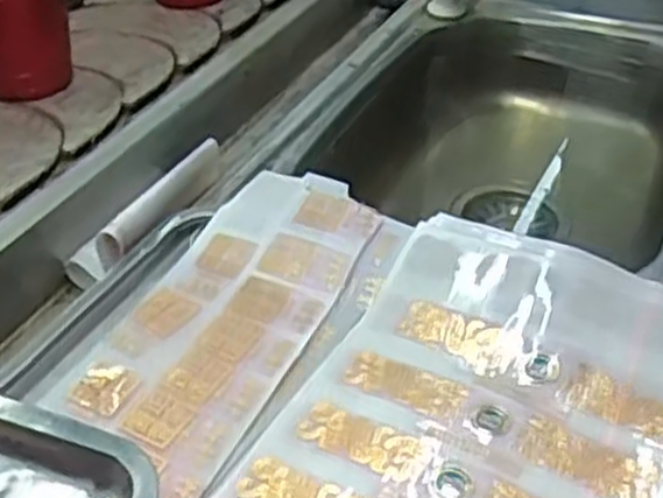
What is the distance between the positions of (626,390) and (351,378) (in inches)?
5.85

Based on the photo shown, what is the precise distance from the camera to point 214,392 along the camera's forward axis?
1.675 ft

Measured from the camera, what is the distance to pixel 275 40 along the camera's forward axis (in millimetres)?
808

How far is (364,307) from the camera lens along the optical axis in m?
0.554

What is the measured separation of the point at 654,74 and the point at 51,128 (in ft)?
1.850

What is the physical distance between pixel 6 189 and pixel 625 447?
0.444m

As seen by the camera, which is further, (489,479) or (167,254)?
(167,254)

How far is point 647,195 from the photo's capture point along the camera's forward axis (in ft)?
2.759

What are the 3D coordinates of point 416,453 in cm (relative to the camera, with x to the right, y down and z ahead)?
(4.3, 10.4, 46.6)

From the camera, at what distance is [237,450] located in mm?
479

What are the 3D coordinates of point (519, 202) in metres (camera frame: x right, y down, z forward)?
(0.164, -0.041, 0.786)

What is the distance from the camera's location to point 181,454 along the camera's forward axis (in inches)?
18.65

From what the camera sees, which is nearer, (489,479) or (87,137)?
(489,479)

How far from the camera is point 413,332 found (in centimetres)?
53.5

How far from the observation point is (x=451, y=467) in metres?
0.457

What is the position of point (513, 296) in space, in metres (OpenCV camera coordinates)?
(0.108, 0.028, 0.539)

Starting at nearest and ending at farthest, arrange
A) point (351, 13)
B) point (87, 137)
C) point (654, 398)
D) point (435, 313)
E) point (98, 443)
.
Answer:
1. point (98, 443)
2. point (654, 398)
3. point (435, 313)
4. point (87, 137)
5. point (351, 13)

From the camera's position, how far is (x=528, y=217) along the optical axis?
0.781 m

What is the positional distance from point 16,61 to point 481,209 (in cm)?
41.1

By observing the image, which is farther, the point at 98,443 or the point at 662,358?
the point at 662,358

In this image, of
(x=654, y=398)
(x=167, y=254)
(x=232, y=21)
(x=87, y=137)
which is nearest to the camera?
(x=654, y=398)

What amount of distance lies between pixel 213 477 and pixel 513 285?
0.209 m

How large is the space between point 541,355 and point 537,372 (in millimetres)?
11
